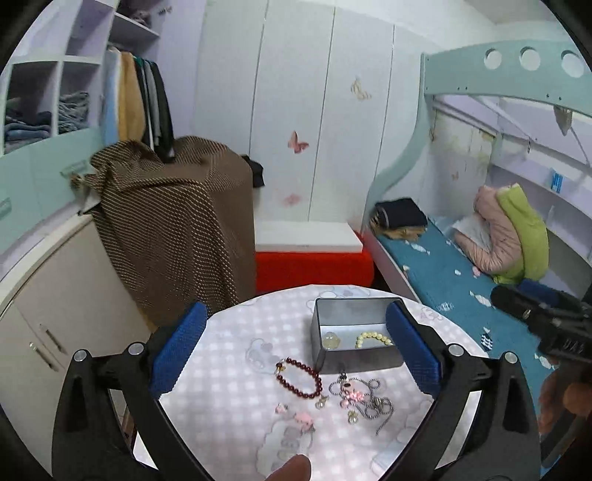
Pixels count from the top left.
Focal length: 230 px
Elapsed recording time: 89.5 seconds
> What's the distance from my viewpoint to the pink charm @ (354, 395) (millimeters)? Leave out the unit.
239
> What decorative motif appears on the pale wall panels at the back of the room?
The wall panels are decorated with butterfly shapes.
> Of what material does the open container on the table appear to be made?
It appears to be made of metal.
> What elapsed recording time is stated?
The stated elapsed recording time is 89.5 seconds.
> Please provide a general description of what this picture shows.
The picture shows a bedroom in which a gripper with blue pads is positioned over a cloth-covered round table holding jewellery and an open grey box, with shelves of clothing and a bed in the background.
